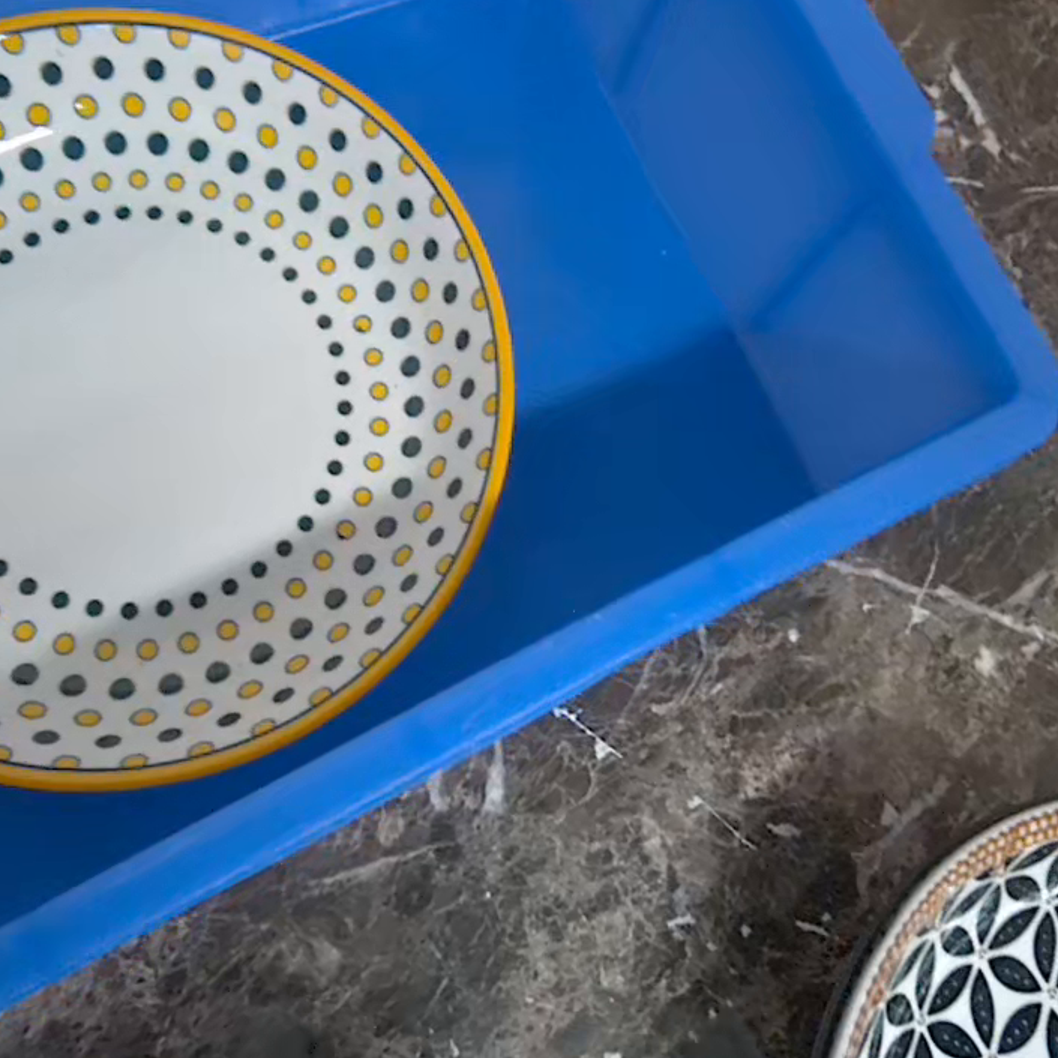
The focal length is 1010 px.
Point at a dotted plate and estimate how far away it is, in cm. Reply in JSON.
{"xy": [99, 386], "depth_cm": 28.5}
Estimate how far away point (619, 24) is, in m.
0.35
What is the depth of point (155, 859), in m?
0.18
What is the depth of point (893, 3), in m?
0.41
